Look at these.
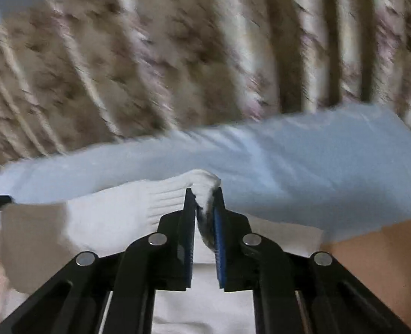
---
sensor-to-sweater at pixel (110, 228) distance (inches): 6.2
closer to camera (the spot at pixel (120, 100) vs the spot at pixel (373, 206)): spot at pixel (373, 206)
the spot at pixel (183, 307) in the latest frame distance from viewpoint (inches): 7.5
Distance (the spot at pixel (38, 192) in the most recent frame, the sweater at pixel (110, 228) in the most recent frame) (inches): 15.5
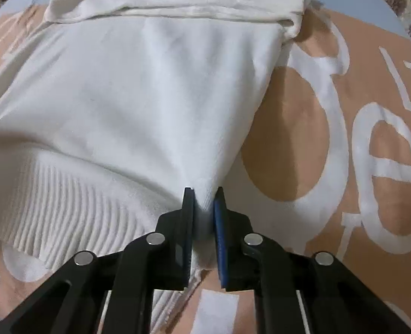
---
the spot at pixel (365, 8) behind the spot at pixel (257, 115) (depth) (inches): 3.2
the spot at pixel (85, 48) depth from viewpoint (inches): 8.9
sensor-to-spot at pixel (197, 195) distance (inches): 5.3
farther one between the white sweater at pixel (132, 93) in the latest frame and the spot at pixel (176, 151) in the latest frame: white sweater at pixel (132, 93) in the latest frame
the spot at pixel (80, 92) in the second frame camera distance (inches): 7.7
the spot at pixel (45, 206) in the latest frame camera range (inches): 5.9
